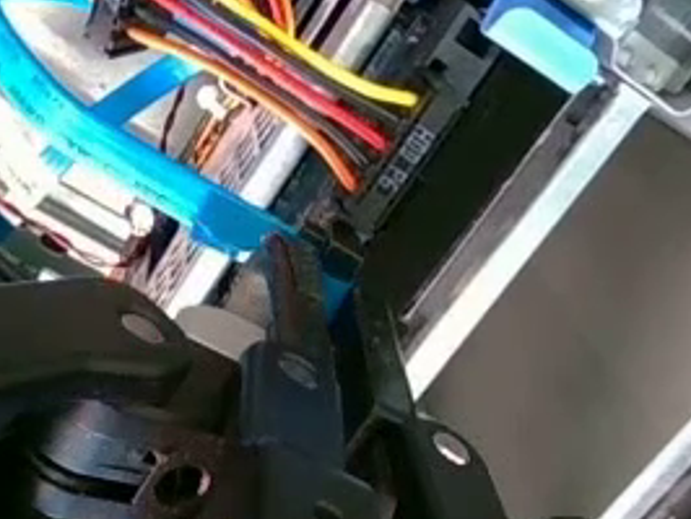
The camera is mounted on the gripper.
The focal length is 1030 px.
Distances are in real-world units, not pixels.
the spot at <557, 377> ↔ the spot at <687, 437> distance	8.6 cm
the spot at <224, 403> to the spot at <177, 144> straight line	16.2 cm
the spot at <100, 382> to the spot at <414, 48> straight line	8.2 cm
